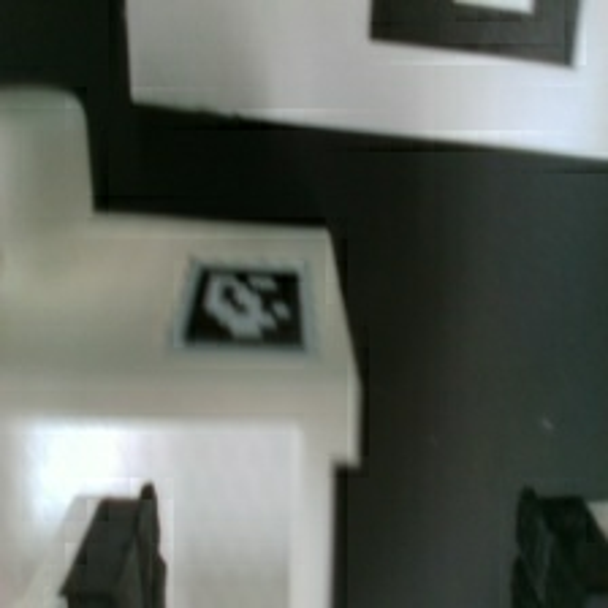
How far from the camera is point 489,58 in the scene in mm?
96

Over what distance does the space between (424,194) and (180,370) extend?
0.063 metres

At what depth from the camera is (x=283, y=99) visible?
0.312 ft

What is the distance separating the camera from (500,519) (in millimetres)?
123

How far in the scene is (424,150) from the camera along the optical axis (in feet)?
0.326

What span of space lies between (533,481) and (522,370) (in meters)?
0.021

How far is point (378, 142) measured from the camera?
0.323 feet

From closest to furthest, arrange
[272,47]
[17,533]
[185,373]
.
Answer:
[185,373], [272,47], [17,533]

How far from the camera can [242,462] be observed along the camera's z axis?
4.46 inches

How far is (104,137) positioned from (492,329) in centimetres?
9.7

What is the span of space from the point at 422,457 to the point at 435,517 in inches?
0.48

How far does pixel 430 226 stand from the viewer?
10.3 centimetres

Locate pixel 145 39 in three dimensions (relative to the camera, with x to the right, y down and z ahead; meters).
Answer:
(-0.035, -0.031, 0.091)

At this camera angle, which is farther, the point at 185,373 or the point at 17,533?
the point at 17,533

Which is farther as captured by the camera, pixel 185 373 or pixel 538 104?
pixel 538 104

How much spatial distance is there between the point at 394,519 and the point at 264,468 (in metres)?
0.038

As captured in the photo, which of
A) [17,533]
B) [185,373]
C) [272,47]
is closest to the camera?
[185,373]

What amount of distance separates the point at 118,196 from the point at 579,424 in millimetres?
123

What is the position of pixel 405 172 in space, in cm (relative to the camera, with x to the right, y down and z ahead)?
(2.3, -1.7, 10.0)

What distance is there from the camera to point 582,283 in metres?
0.109

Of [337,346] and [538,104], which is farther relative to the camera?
[538,104]

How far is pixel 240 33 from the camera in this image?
0.092 metres

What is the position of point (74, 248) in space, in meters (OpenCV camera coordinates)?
(-0.048, -0.006, 0.089)
